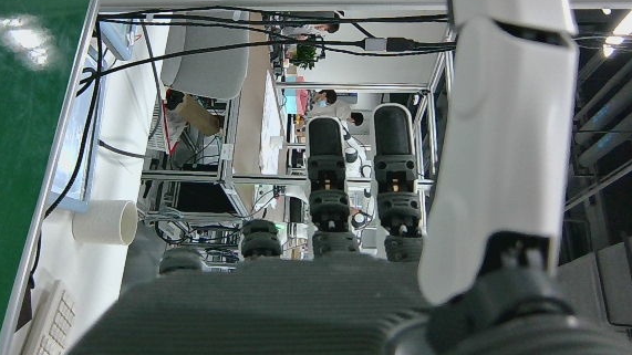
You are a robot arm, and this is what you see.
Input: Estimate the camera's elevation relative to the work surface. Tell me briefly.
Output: The camera is at 7.4 in.
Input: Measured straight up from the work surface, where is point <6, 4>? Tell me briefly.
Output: It's 0.0 in up.
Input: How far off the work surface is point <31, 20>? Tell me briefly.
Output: It's 0.0 in up.
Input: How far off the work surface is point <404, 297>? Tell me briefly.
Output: It's 8.1 in up.
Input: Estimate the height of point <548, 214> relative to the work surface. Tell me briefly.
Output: It's 8.9 in up.
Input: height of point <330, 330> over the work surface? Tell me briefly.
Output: It's 7.5 in up.
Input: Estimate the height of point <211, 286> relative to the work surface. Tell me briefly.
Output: Its height is 6.6 in.
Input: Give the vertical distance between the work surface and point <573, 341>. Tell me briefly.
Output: It's 8.9 in up.
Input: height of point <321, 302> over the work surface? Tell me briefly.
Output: It's 7.4 in up.
